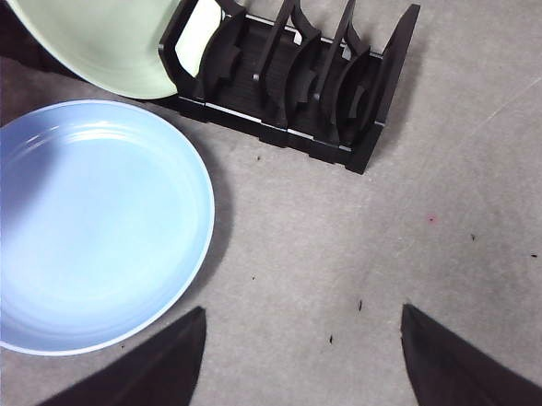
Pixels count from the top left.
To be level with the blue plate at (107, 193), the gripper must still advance 22.1 cm.
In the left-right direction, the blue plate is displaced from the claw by 15.9 cm to the left.
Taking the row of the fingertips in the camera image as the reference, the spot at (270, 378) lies below it.
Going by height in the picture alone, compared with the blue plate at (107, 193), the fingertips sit lower.
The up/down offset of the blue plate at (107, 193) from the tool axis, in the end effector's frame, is 3.1 cm down.
